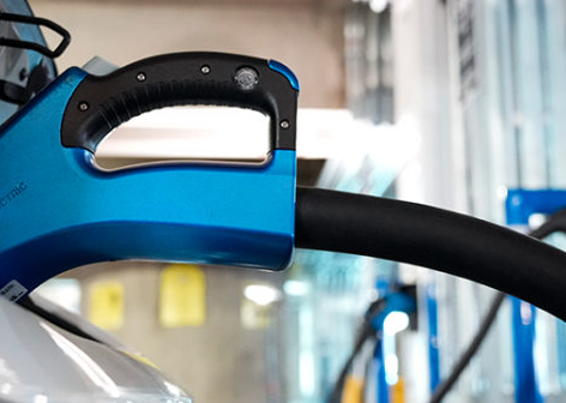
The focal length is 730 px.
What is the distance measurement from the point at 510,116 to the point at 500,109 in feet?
0.15

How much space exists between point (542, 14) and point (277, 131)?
2.81m

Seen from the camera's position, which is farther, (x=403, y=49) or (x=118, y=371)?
(x=403, y=49)

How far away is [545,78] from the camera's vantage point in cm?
294

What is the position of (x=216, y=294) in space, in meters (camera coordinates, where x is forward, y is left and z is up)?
(10.73, 0.98, -1.38)

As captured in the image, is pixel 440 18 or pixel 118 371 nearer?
pixel 118 371

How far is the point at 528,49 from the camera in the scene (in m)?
2.88

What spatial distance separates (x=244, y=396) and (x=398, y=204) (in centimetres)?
1049

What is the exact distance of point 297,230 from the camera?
43 centimetres

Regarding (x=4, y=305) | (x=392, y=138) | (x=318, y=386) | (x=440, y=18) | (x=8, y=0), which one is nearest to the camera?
(x=4, y=305)

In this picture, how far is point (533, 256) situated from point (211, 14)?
5264mm

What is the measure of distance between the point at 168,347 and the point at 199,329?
541 mm

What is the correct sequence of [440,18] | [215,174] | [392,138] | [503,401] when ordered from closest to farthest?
[215,174] < [503,401] < [440,18] < [392,138]

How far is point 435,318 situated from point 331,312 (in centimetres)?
667

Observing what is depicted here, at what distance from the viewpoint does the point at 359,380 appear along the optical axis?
521 centimetres

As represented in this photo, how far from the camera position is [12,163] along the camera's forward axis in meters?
0.47

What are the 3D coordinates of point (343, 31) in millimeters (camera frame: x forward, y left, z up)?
(5734, -470, 1310)

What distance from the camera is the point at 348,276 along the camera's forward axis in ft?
29.9

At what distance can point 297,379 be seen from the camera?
34.5ft

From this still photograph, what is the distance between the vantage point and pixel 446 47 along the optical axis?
11.6 feet

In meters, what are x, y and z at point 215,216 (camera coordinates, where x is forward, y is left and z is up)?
(0.43, 0.04, -0.01)

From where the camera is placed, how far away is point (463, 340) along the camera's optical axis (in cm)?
284

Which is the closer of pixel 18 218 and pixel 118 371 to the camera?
pixel 118 371
